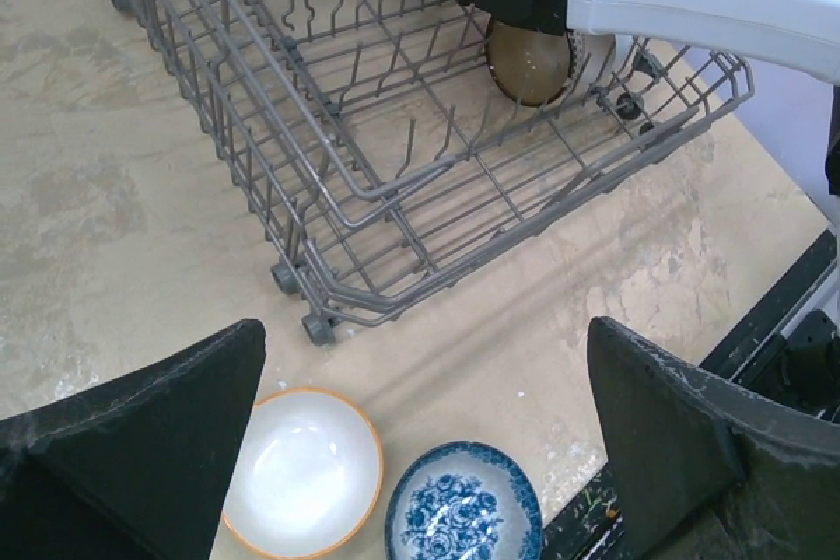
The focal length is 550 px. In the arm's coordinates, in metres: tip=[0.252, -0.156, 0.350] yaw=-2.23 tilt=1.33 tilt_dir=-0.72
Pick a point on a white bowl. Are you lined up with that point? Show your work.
White bowl: pixel (305, 482)
Where the gripper would land if it went straight down: (327, 458)
Offset right in the picture ≈ -0.014 m
Offset up in the picture ≈ -0.017 m
Picture right, in the arm's axes = (cos(yaw), sin(yaw)) = (cos(-2.23), sin(-2.23)) = (-0.612, -0.790)
Picture up, in the arm's axes = (-sin(yaw), cos(yaw)) = (0.790, -0.612)
Move = offset right × picture right + offset up × picture up = -0.014 × (-0.612, -0.790) + (-0.017) × (0.790, -0.612) = (-0.005, 0.021) m
Goal = tip + move = (0.252, -0.156) + (-0.005, 0.021) = (0.247, -0.135) m
Length of the move = √((-0.005)² + 0.021²) = 0.022 m
Lined up (within 0.02 m)? 0.022 ≥ 0.02, so no
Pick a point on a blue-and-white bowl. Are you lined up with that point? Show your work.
Blue-and-white bowl: pixel (465, 513)
Where the gripper would land if it went straight down: (327, 458)
Offset right in the picture ≈ 0.114 m
Offset up in the picture ≈ -0.037 m
Picture right, in the arm's axes = (cos(yaw), sin(yaw)) = (cos(-2.23), sin(-2.23)) = (-0.612, -0.790)
Picture up, in the arm's axes = (-sin(yaw), cos(yaw)) = (0.790, -0.612)
Move = offset right × picture right + offset up × picture up = 0.114 × (-0.612, -0.790) + (-0.037) × (0.790, -0.612) = (-0.099, -0.067) m
Goal = tip + move = (0.252, -0.156) + (-0.099, -0.067) = (0.153, -0.223) m
Length of the move = √((-0.099)² + (-0.067)²) = 0.120 m
Lined up (within 0.02 m)? 0.120 ≥ 0.02, so no
